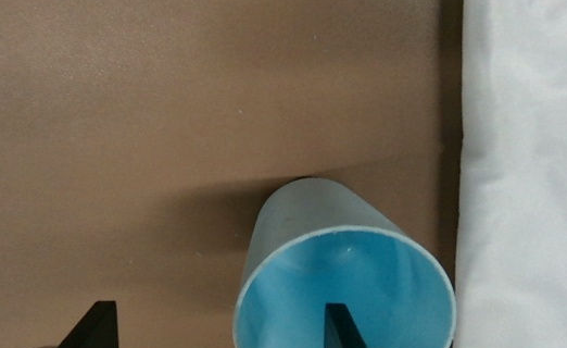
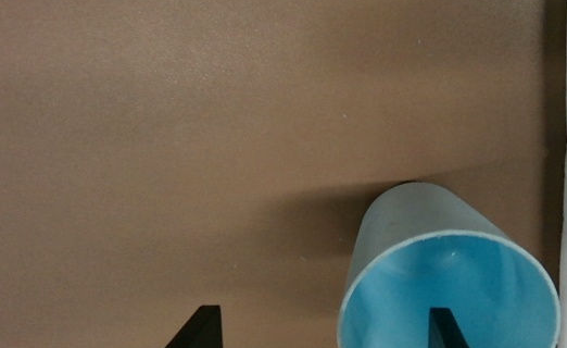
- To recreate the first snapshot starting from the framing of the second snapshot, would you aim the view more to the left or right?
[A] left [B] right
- [B] right
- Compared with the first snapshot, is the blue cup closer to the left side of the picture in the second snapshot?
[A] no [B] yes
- [A] no
